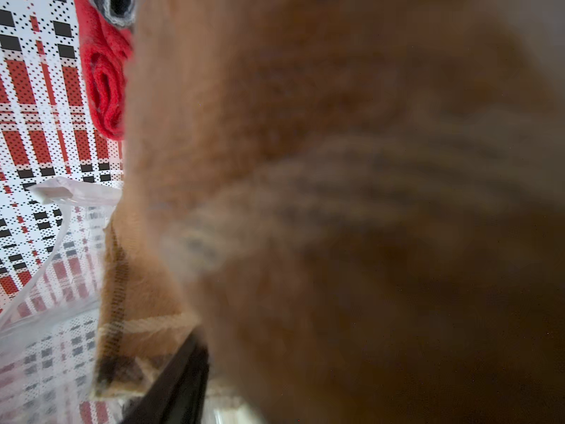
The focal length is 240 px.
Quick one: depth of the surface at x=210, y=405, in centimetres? 9.0 cm.
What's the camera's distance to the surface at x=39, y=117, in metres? 0.393 m.
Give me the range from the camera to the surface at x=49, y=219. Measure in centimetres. 51.3 cm.
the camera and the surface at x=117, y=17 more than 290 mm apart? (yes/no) No.
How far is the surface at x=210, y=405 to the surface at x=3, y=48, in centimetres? 55.1 cm.
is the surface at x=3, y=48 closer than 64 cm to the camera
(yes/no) Yes.
